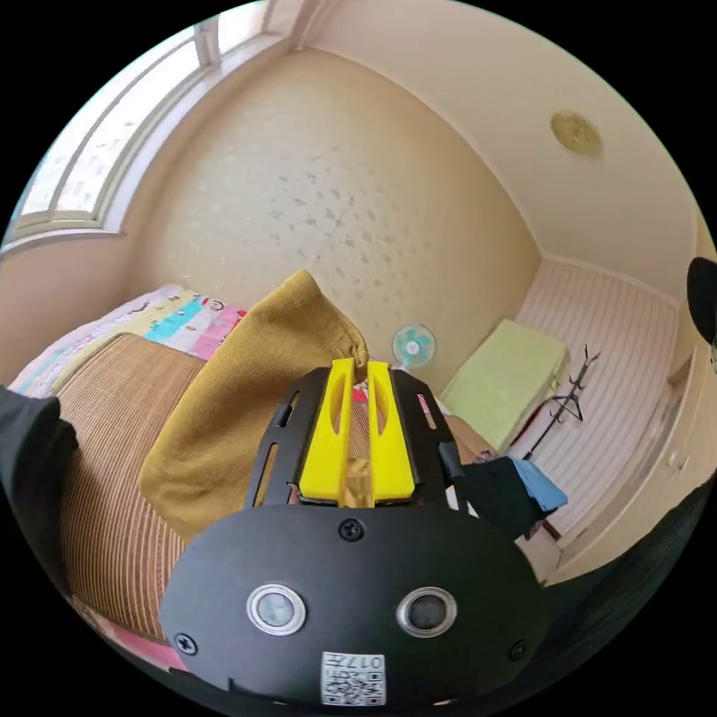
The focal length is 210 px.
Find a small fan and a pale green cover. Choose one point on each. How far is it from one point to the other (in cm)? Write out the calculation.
Small fan: at (413, 348), depth ≈ 157.7 cm
Pale green cover: at (508, 373), depth ≈ 188.6 cm
Gap across the image ≈ 116.9 cm
Depth gap = 188.6 - 157.7 = 30.9 cm
Distance = sqrt(gap across the image^2 + depth gap^2) = sqrt(116.9^2 + 30.9^2) = 120.9 cm
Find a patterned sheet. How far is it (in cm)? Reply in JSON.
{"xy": [186, 321], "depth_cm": 76.8}
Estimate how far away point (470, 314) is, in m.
2.027
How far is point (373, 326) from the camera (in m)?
1.686
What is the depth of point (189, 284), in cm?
107.1
